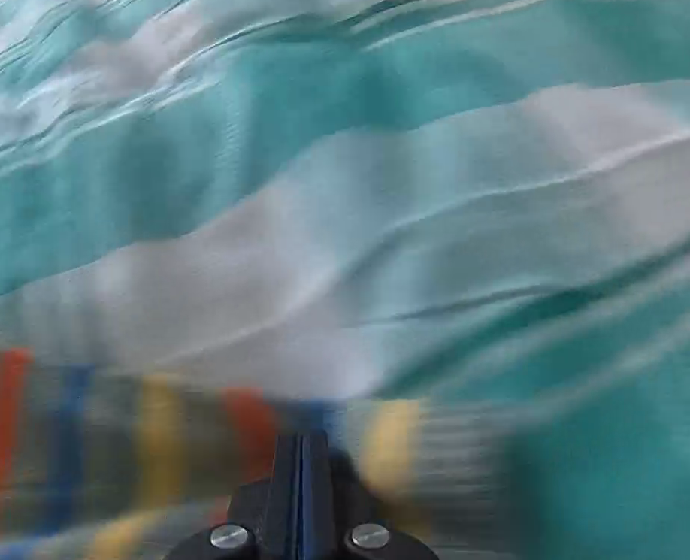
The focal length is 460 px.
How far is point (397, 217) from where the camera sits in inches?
5.12

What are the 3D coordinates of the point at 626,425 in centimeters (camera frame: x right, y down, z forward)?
(7.1, 3.4, 9.5)

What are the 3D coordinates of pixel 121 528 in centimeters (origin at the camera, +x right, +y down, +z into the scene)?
(-5.6, 6.2, 9.3)

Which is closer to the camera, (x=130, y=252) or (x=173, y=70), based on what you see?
(x=130, y=252)

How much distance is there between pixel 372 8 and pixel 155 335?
176mm

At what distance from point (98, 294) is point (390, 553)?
4.38 inches

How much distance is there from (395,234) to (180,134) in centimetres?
9.1

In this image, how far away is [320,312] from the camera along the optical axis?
11.9 cm

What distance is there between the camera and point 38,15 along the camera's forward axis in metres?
0.25

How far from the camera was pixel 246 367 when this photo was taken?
0.11 m

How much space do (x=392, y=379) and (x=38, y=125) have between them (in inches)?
7.63

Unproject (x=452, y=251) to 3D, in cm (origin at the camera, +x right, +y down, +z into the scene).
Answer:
(2.9, -0.8, 12.2)

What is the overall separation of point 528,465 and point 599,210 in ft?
0.27

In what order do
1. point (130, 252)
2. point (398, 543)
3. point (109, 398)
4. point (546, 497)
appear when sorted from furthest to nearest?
point (130, 252), point (109, 398), point (546, 497), point (398, 543)

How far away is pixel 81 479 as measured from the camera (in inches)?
3.93

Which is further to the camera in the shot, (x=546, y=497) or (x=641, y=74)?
(x=641, y=74)

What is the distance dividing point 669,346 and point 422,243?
7.7 centimetres

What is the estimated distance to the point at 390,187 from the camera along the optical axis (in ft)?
0.45

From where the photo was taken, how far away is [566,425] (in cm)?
9.7

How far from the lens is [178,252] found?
0.436 feet

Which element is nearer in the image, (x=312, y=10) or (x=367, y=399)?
(x=367, y=399)

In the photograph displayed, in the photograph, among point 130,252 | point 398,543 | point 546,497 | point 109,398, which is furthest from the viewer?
point 130,252

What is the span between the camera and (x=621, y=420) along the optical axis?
0.314 ft
